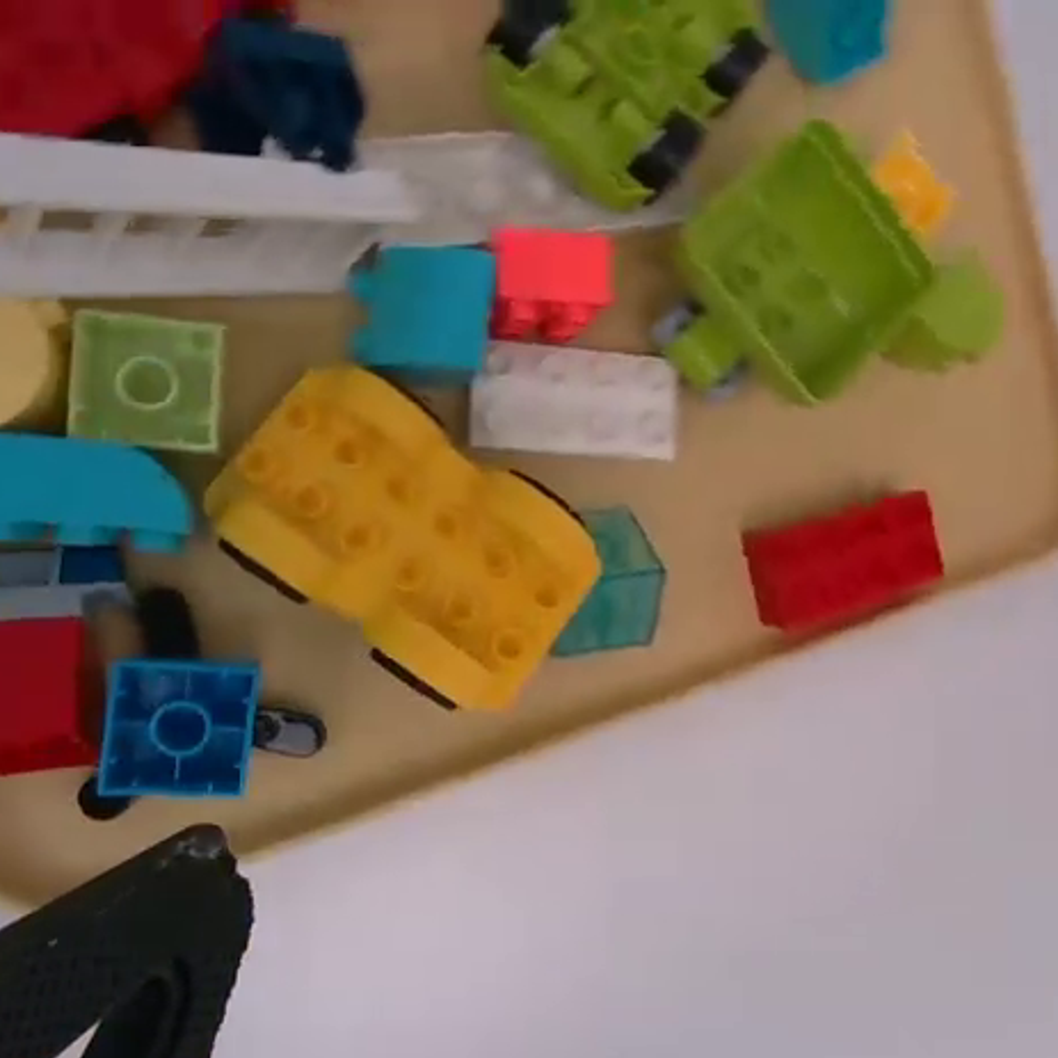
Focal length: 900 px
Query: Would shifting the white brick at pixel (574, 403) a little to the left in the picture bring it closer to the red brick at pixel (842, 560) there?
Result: no
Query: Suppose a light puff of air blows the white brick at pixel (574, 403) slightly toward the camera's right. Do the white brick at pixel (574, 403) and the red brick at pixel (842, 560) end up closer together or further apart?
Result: closer together
